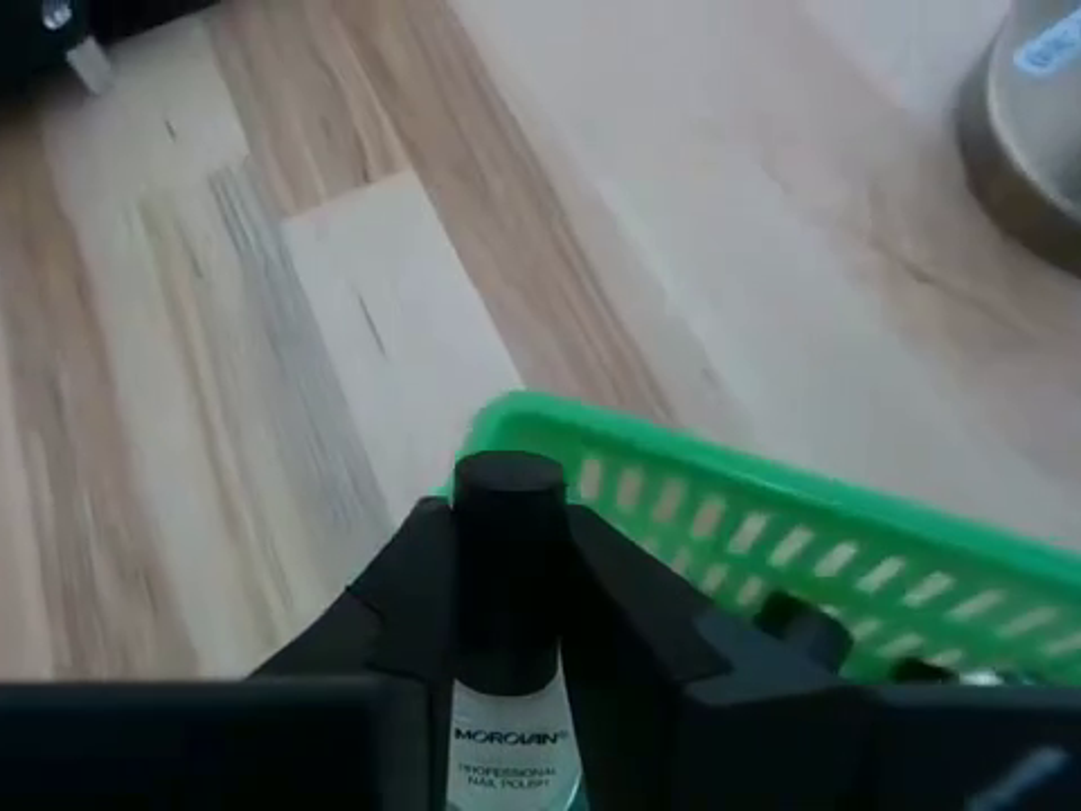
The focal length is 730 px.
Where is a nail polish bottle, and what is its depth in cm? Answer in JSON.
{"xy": [514, 762], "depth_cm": 9.7}
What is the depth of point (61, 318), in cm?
21.2
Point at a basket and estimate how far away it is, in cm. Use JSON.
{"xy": [949, 593], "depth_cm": 11.9}
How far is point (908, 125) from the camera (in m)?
0.201
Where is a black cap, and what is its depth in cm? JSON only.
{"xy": [510, 498], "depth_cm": 8.9}
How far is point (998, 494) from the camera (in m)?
0.159
